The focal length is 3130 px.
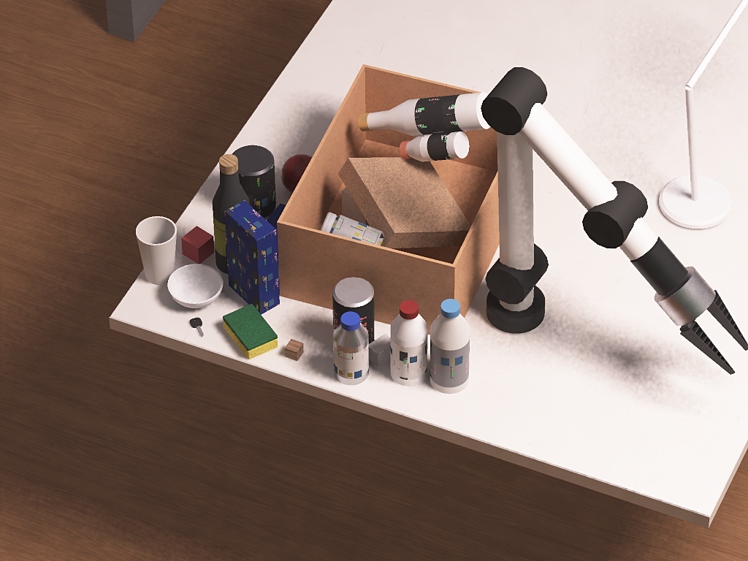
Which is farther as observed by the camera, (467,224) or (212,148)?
(212,148)

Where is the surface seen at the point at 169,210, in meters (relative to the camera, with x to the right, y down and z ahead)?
(-0.400, -0.136, 6.107)

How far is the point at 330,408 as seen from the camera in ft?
18.841

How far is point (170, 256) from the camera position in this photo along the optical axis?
5.084m

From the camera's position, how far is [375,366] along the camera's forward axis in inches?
196.79

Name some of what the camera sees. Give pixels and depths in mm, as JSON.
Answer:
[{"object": "bowl", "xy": [195, 285], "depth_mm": 5120}, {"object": "cup", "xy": [157, 247], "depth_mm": 5053}]

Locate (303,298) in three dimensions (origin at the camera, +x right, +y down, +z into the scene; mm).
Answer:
(-115, 29, 5092)

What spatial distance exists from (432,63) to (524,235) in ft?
2.218

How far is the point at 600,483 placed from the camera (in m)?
4.835

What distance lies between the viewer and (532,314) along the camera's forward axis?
197.94 inches

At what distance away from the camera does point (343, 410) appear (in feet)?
18.828

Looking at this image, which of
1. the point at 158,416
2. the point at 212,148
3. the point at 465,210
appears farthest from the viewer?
the point at 212,148

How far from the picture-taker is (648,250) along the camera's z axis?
187.76 inches

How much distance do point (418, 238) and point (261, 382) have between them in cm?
81.8

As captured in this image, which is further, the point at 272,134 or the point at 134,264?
the point at 134,264

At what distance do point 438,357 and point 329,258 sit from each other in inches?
9.94

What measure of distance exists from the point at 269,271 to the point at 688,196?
2.425 ft

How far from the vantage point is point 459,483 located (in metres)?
5.614
